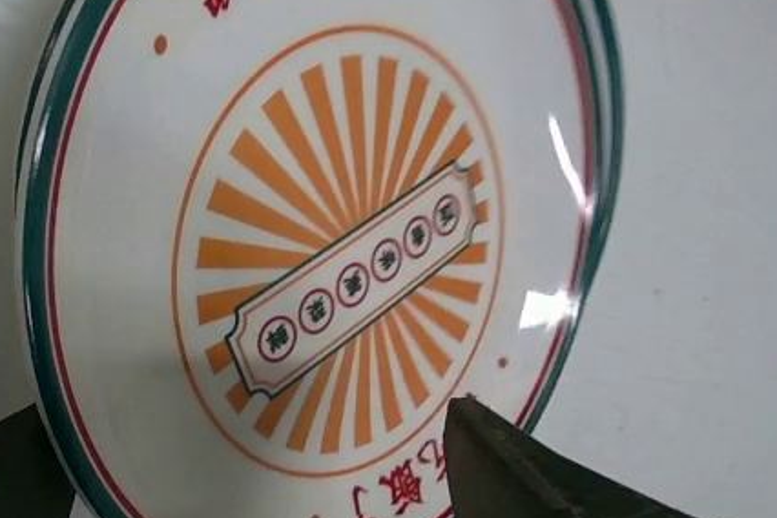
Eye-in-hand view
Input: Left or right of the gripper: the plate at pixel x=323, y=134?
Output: Right.
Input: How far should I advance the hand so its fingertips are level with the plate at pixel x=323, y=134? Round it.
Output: About 6 cm.
